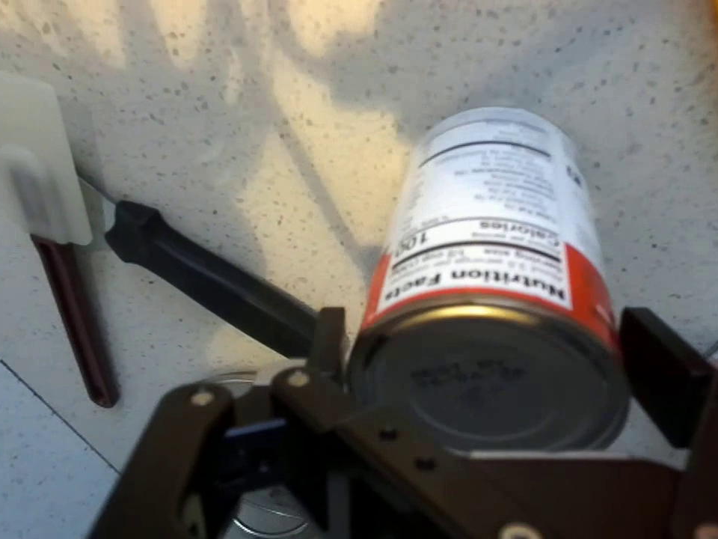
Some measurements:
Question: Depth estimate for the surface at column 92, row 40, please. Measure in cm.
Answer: 23.1

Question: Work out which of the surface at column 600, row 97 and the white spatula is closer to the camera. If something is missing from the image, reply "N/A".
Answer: surface at column 600, row 97

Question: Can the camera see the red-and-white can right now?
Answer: Yes.

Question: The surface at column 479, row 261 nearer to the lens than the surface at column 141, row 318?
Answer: Yes.

